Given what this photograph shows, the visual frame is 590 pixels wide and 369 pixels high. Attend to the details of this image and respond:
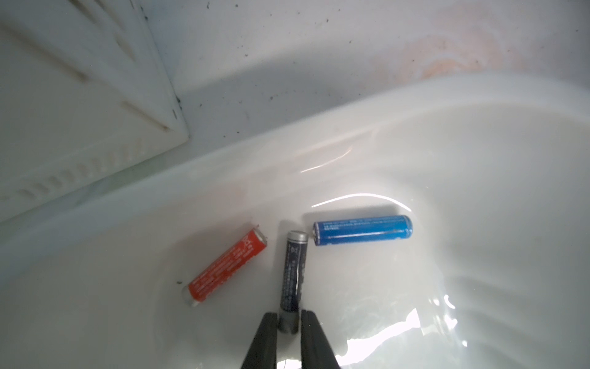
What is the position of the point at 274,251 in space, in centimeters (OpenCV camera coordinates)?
(-0.7, 2.4, 9.4)

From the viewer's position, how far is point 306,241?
0.092 m

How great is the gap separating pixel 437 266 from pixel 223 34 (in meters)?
0.141

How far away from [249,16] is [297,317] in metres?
0.132

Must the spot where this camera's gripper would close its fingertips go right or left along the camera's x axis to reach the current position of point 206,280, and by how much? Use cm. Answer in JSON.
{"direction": "left", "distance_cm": 3.6}

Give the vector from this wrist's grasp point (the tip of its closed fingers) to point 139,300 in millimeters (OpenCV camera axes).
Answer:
(-70, -4, 1)

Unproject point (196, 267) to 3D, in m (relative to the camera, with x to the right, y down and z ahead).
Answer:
(-0.042, 0.031, 0.094)

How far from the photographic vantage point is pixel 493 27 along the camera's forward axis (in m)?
0.098

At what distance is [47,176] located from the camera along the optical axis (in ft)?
0.253

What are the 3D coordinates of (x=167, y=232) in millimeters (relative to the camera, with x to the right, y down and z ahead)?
(-56, 16, 95)

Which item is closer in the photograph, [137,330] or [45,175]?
[45,175]

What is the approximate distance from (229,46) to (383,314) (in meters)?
0.136

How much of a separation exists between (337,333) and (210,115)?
0.111 meters

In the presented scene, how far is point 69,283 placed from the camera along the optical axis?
0.096 meters

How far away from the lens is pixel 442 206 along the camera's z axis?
0.305ft

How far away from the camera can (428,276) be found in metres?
0.094

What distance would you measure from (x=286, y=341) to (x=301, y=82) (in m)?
0.112

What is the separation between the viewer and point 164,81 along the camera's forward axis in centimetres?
9.1

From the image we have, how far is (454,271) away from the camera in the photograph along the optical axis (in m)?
0.094

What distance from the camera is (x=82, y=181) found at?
0.090m

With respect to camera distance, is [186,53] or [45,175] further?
[186,53]

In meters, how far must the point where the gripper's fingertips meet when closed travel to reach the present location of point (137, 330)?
0.072

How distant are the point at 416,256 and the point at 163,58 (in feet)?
0.474
